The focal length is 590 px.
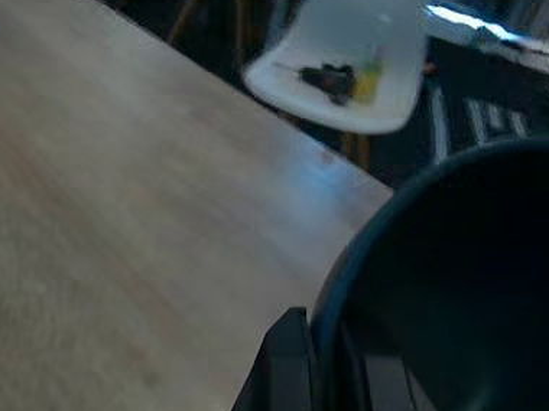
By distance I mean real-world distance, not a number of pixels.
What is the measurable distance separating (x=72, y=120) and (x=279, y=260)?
0.20m

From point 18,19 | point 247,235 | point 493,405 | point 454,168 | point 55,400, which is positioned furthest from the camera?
point 18,19

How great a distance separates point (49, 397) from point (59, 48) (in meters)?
0.42

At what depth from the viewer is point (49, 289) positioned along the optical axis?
273 millimetres

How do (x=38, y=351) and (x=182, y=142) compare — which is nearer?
(x=38, y=351)

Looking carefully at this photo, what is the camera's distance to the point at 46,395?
22.0 cm

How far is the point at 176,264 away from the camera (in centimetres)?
31.2

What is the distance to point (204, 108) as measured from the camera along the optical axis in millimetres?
507

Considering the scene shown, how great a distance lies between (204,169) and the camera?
1.358 feet

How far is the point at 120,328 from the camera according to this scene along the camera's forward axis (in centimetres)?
26.1

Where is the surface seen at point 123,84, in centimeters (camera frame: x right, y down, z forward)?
(-13.1, -10.4, 51.3)

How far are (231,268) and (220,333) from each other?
0.176 feet

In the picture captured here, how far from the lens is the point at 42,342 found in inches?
9.56

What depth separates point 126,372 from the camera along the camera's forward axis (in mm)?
239

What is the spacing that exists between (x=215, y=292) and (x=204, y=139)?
18.5 cm

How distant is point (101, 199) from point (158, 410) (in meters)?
0.16

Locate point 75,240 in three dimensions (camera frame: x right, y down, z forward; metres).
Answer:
(-0.107, 0.019, 0.310)

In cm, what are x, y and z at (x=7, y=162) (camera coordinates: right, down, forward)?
(-16.7, -2.7, 36.5)

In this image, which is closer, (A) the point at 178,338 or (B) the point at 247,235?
(A) the point at 178,338

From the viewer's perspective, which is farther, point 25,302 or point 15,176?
point 15,176

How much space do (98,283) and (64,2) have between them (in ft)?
1.68

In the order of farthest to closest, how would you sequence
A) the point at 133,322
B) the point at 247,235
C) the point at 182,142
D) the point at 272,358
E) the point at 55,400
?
1. the point at 182,142
2. the point at 247,235
3. the point at 133,322
4. the point at 55,400
5. the point at 272,358

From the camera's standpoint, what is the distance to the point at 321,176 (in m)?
0.44
